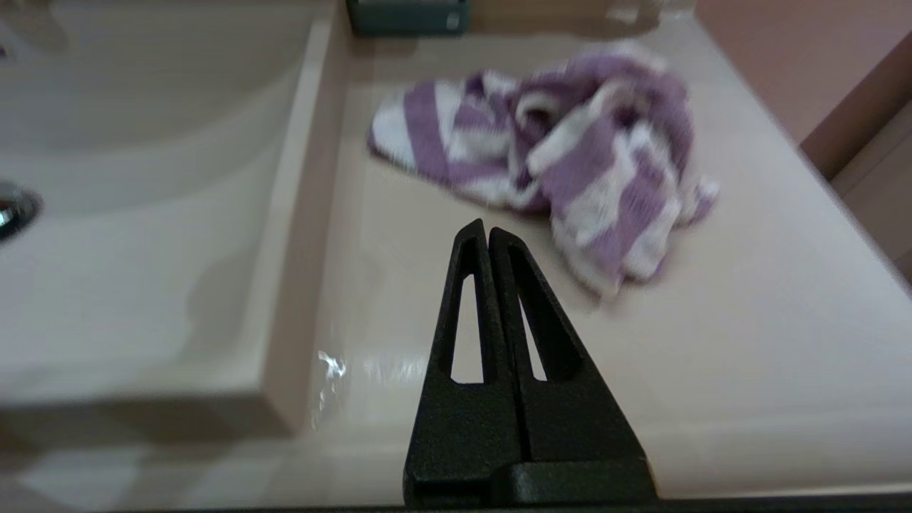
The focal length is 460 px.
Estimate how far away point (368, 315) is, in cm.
27.3
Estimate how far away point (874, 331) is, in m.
0.267
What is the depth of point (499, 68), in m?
0.406
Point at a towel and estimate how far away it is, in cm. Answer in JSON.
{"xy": [561, 143], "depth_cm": 26.2}
